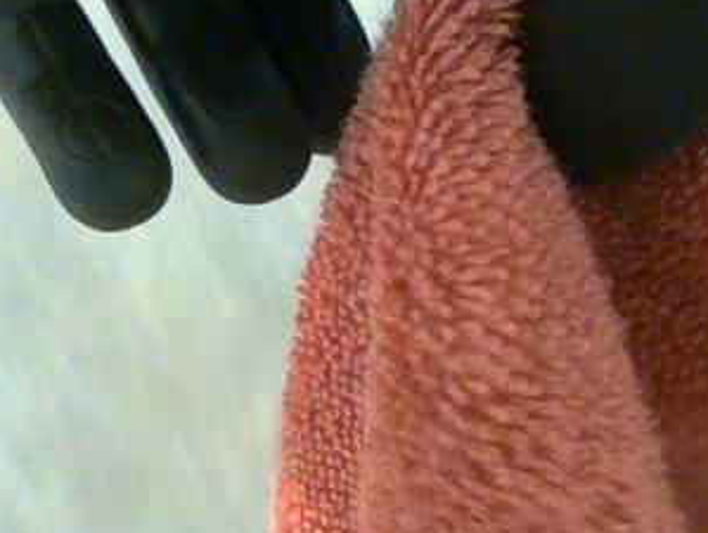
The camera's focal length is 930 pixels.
how far away is the surface at (98, 437) from the camera in this shot
A rough figure will do.
Answer: about 49 centimeters
What's the range from the camera to the surface at (233, 522)? A rough figure will do.
Answer: about 49 centimeters
How far are the surface at (98, 458) and the surface at (138, 249) from each other? A rough figure will do.
Answer: about 11 centimeters
In this picture, how far from the camera is the surface at (138, 249)? A rough figure will do.
Answer: about 50 centimeters
Range to the surface at (121, 349)? A rough figure will do.
Answer: about 49 centimeters
Tell me the distance from the camera to the surface at (58, 512). A rough figure will do.
Answer: about 48 centimeters
